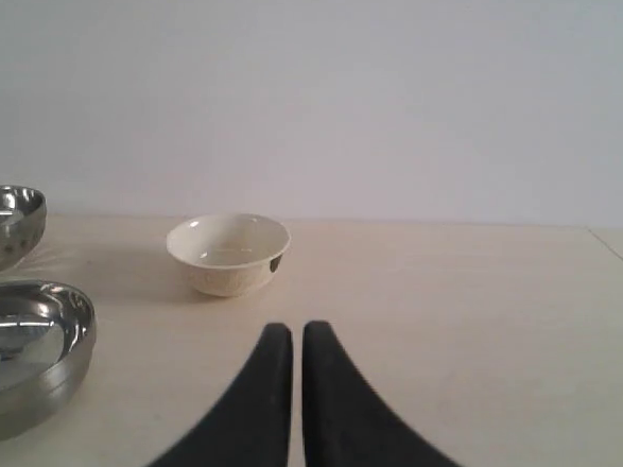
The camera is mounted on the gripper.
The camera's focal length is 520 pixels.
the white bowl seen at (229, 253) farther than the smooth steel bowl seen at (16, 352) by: 174 mm
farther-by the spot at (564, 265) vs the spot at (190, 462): 548 mm
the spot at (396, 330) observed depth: 485 mm
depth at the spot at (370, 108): 635 mm
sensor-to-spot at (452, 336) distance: 479 mm
